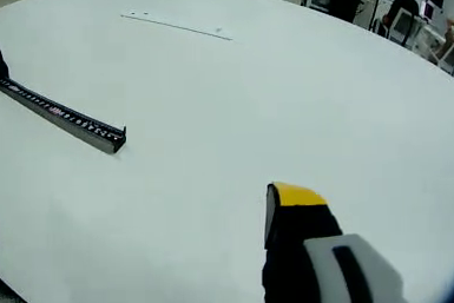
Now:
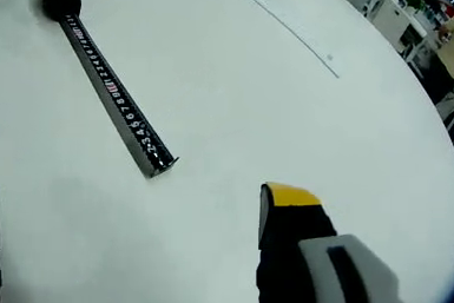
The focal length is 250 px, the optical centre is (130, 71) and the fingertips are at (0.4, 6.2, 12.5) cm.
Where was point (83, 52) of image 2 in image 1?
[23, 99]
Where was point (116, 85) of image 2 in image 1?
[58, 108]
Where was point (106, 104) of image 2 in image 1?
[58, 123]
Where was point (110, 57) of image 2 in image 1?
[45, 95]
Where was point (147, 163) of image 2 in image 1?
[105, 143]
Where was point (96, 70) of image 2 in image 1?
[39, 105]
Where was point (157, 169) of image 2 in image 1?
[114, 143]
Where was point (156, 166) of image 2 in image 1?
[113, 141]
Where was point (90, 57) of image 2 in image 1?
[30, 99]
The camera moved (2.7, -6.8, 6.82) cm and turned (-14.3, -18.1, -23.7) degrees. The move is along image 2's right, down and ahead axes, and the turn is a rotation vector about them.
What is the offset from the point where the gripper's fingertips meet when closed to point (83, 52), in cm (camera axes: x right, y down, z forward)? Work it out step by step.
Same point in image 1: (23, 99)
Lens distortion: small
Without the rotation = (23, 99) rotated by (14.3, 18.1, 23.7) degrees = (115, 10)
Disparity in y = 10 − 52 = -42 px
Pixels from centre = 10 − 71 = -61 px
Depth = (focal length × move down − pixels from centre × move ahead) ÷ disparity = (250 × (-6.8) − (-61) × 6.82) ÷ (-42) = (-1700 − (-416.02)) ÷ (-42) = -1283.98 ÷ (-42) = 30.6 cm
Right of the camera ≈ -5.9 cm
Down from the camera ≈ -2.4 cm
Offset = (right, down, depth) − fingertips = (-5.9, -2.4, 30.6) − (0.4, 6.2, 12.5) = (-6.3, -8.6, 18.1) cm
Would the fingertips close on that exact spot? no
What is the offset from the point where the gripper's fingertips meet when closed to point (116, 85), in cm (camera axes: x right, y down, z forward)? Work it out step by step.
Same point in image 1: (58, 108)
Lens distortion: small
Without the rotation = (58, 108) rotated by (14.3, 18.1, 23.7) degrees = (141, 31)
Disparity in y = 31 − 85 = -54 px
Pixels from centre = 31 − 71 = -40 px
Depth = (focal length × move down − pixels from centre × move ahead) ÷ disparity = (250 × (-6.8) − (-40) × 6.82) ÷ (-54) = (-1700 − (-272.8)) ÷ (-54) = -1427.2 ÷ (-54) = 26.4 cm
Right of the camera = (x − centre x) × depth ÷ focal length = (116 − 130) × 26.4 ÷ 250 = -1.5 cm
Down from the camera = (y − centre y) × depth ÷ focal length = (85 − 71) × 26.4 ÷ 250 = 1.5 cm
Offset = (right, down, depth) − fingertips = (-1.5, 1.5, 26.4) − (0.4, 6.2, 12.5) = (-1.9, -4.7, 13.9) cm
Would the fingertips close on that exact spot? no
